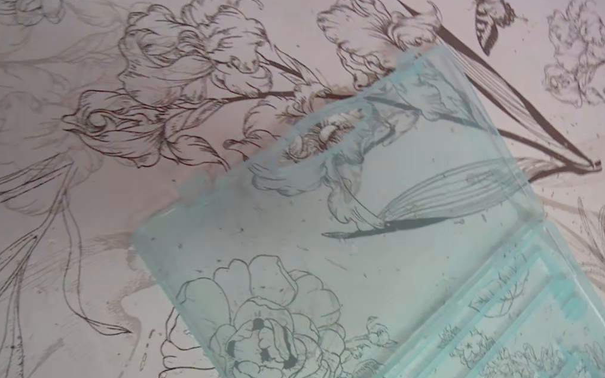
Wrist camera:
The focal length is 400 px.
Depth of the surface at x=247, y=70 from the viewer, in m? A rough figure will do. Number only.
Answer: 0.28
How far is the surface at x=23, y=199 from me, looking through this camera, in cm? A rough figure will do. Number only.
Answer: 23
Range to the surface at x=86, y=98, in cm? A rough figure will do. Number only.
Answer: 25
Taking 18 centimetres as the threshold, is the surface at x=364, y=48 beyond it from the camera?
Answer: yes
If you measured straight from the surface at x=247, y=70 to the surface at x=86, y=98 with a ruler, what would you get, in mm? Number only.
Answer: 92
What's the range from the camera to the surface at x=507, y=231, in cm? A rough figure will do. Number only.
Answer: 29
